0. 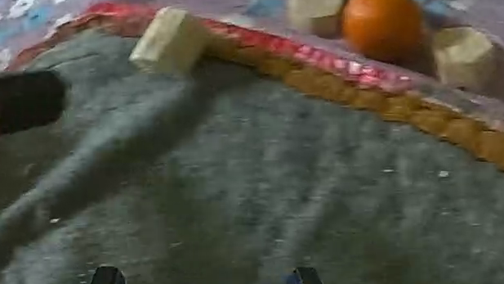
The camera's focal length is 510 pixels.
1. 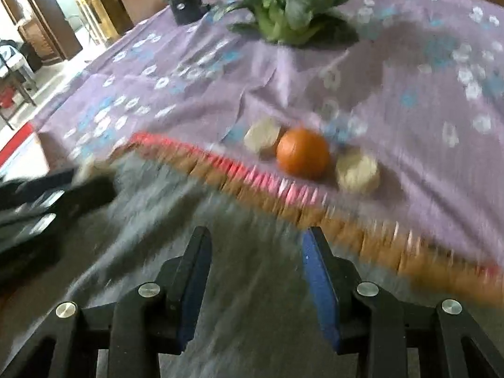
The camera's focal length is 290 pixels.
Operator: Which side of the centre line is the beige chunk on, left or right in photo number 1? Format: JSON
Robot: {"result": "right"}
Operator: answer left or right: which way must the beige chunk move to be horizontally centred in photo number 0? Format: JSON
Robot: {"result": "right"}
